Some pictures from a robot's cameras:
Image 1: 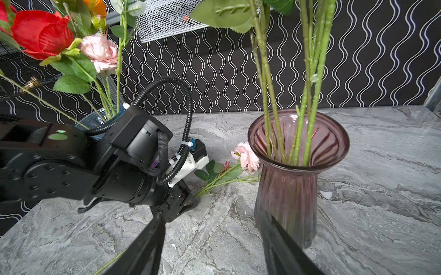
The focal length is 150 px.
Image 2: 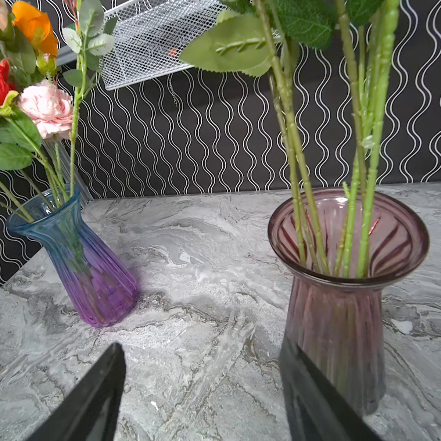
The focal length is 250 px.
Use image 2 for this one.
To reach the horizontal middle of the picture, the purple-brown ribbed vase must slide right.
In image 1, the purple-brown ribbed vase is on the right.
